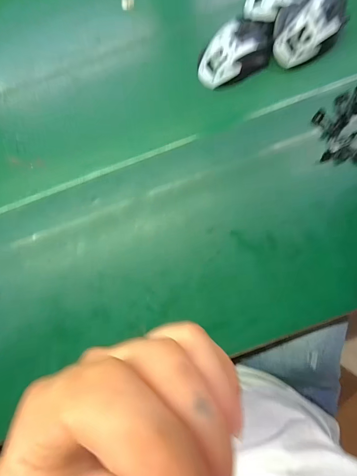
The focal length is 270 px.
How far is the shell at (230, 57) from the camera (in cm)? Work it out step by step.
Endpoints: (197, 71), (272, 30)
Physical size ~ 12.4 cm
Size in the image = sqrt((272 - 197)**2 + (71 - 30)**2) = 85 px
Distance = focal length * physical size / size in the image = 270 * 12.4 / 85 = 39.4 cm
